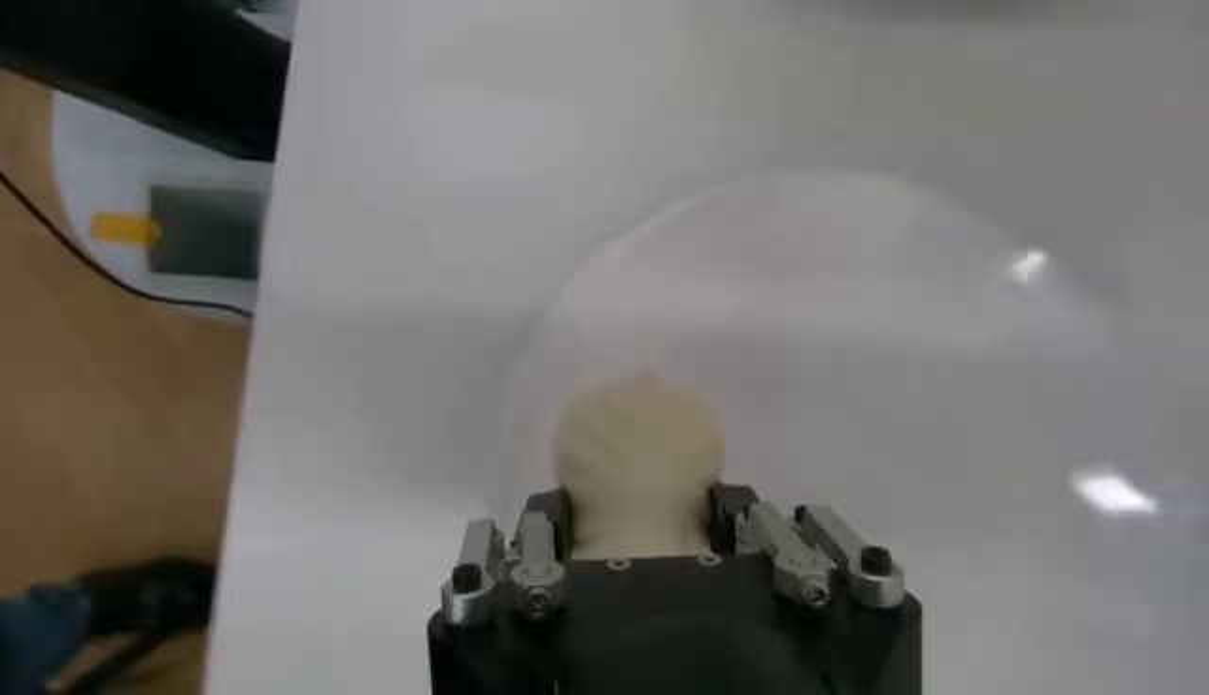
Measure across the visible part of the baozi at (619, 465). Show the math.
Real size ≈ 6.1 cm
Endpoints: (554, 465), (724, 465)
Size in the image = 724 − 554 = 170 px
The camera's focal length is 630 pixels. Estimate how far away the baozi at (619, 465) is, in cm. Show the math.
Depth = focal length × real size / size in the image = 630 × 6.1 / 170 = 22.6 cm
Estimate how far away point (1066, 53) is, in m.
0.335
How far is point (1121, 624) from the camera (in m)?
0.306
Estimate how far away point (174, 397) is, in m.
1.012
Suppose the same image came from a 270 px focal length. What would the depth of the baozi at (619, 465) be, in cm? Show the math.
Depth = focal length × real size / size in the image = 270 × 6.1 / 170 = 9.7 cm
